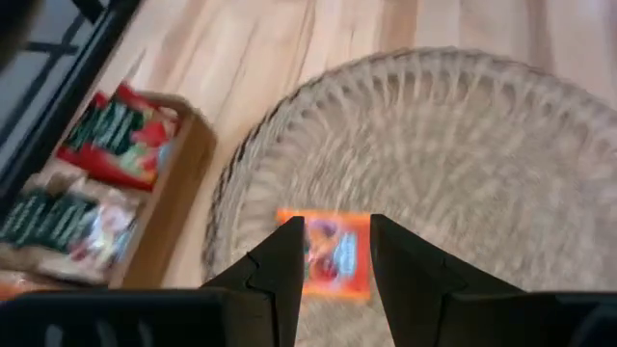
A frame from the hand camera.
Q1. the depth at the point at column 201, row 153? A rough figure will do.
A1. 28 cm.

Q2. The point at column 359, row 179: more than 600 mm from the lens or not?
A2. No.

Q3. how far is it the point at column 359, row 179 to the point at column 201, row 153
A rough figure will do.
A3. 14 cm.

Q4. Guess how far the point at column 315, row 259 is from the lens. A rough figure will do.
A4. 24 cm.

